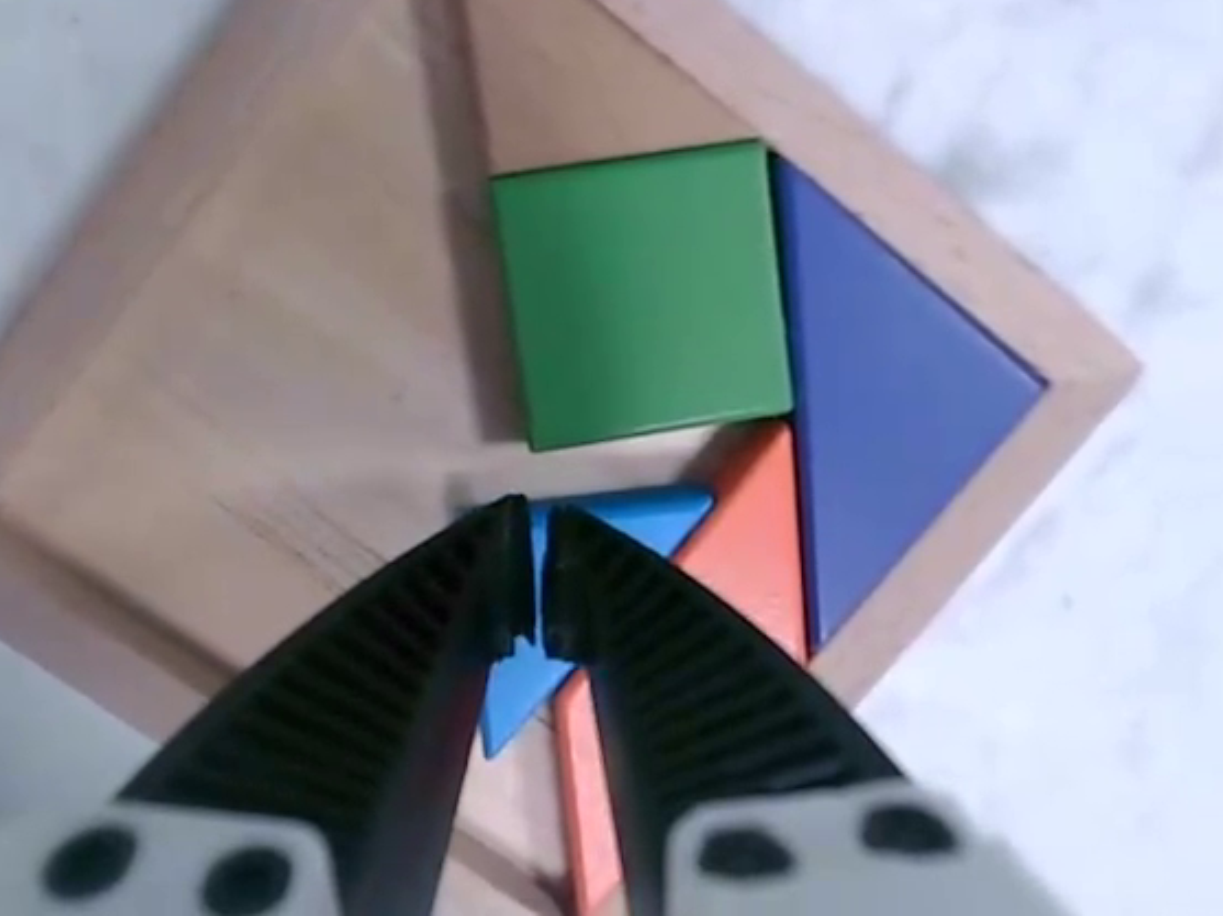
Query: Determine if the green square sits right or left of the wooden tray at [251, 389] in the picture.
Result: right
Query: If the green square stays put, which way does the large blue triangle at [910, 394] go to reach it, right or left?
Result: left
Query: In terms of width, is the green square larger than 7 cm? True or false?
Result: False.
